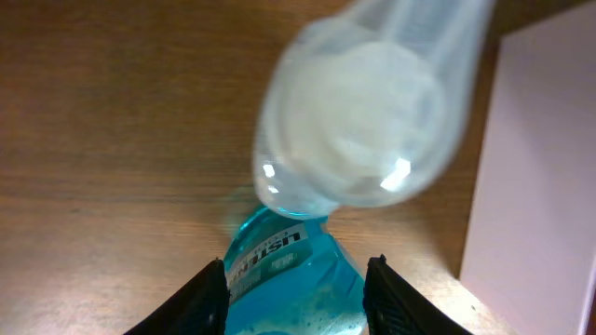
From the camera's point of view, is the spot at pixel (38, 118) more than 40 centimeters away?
No
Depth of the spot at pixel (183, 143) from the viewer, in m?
Roughly 0.213 meters.
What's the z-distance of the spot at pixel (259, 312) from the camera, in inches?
3.6 inches.
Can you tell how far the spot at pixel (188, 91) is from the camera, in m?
It's about 0.209 meters away.
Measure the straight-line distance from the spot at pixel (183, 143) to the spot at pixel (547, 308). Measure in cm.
Close to 23.8 centimeters.
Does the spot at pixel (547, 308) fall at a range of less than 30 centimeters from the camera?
Yes
